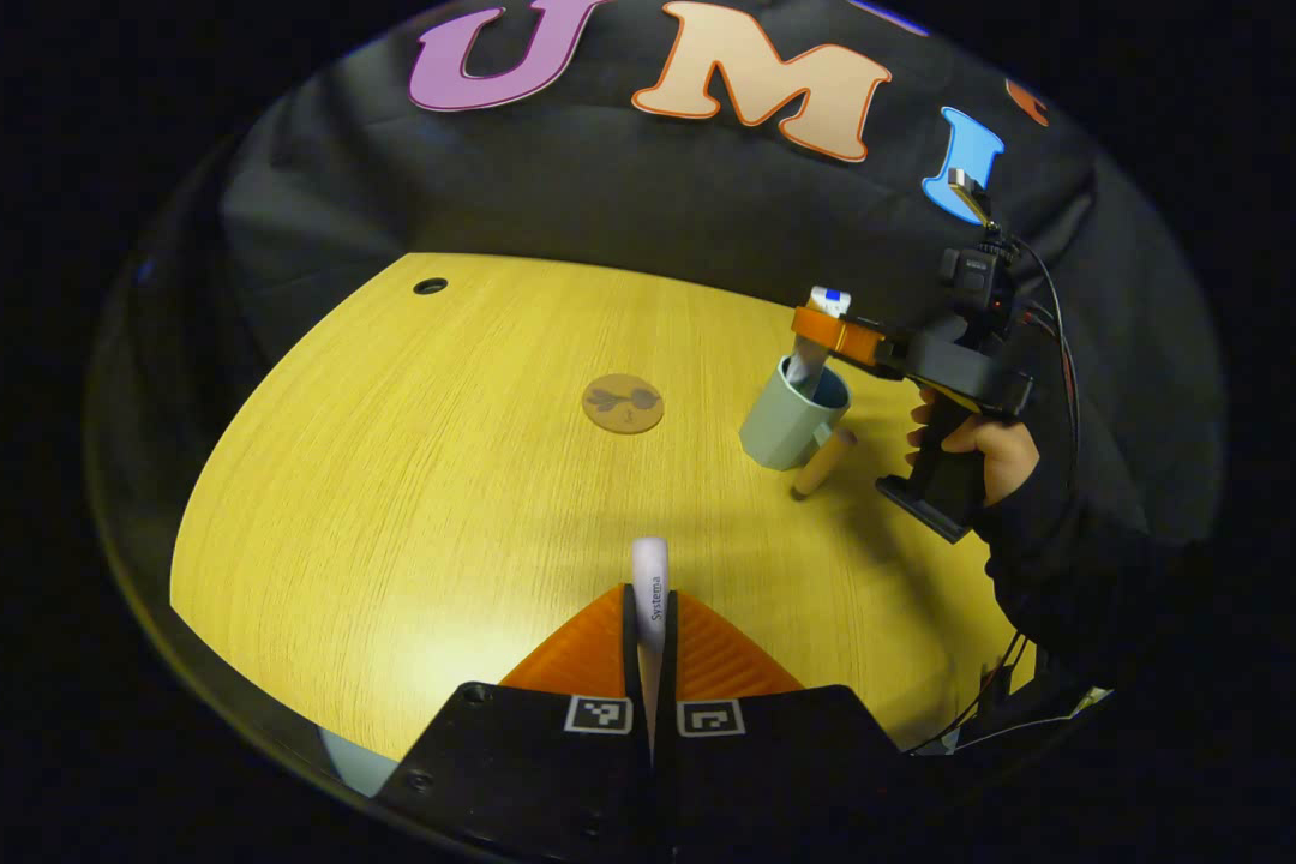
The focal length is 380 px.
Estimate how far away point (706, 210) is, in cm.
48.0
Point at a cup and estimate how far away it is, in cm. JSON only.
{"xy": [786, 427], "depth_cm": 33.5}
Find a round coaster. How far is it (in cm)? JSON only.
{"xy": [622, 400], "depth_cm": 39.6}
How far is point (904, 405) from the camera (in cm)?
54.7
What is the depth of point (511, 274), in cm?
53.7
